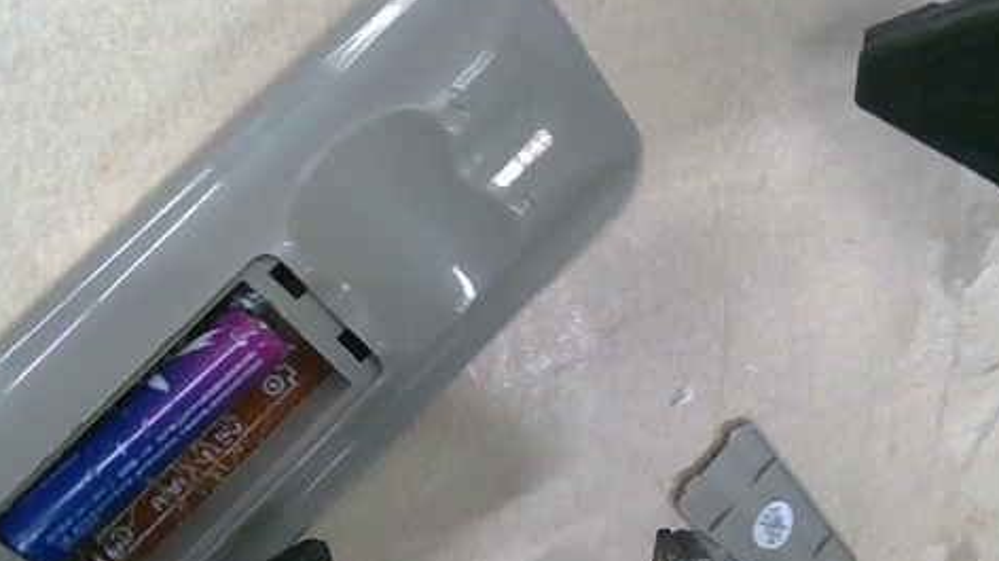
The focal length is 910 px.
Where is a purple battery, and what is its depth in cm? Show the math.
Position in the image: (229, 352)
Endpoints: (16, 552), (262, 322)
Span in the image = sqrt((262 - 16)^2 + (552 - 322)^2) = 337 px
Physical span: about 4.3 cm
Distance from the camera = focal length * physical span / span in the image = 910 * 4.3 / 337 = 11.6 cm
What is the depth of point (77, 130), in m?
0.123
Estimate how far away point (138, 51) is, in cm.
12.4
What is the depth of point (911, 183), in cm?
19.4
